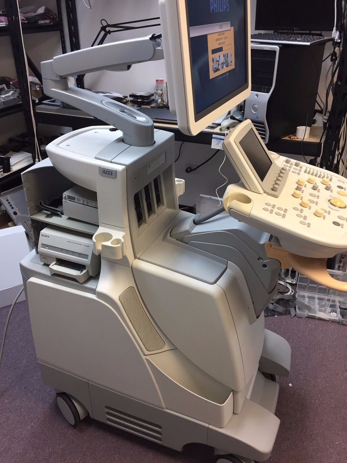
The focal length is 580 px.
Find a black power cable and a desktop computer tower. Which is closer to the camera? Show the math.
Black power cable: pixel (202, 164), depth ≈ 295.9 cm
Desktop computer tower: pixel (283, 87), depth ≈ 219.3 cm
Comparison: 219.3 < 295.9
Closer to the camera: desktop computer tower
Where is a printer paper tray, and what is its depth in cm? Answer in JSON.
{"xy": [69, 272], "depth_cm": 177.4}
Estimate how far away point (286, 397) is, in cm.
213.4
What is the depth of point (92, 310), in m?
1.755
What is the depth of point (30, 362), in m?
2.270
